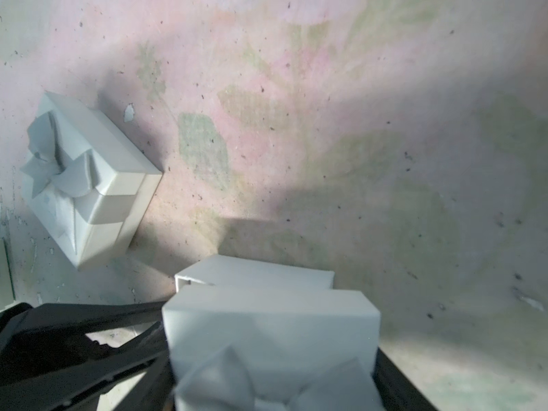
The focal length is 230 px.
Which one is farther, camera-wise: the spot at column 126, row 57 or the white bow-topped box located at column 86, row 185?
The spot at column 126, row 57
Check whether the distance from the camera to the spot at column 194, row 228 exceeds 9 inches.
No
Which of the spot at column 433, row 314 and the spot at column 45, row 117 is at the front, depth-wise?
The spot at column 433, row 314
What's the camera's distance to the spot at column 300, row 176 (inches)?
About 4.7 inches
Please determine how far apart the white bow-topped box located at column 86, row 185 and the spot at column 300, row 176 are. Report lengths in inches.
About 4.4 inches
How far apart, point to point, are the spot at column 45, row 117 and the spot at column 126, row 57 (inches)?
About 2.4 inches
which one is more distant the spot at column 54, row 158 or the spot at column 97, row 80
The spot at column 97, row 80
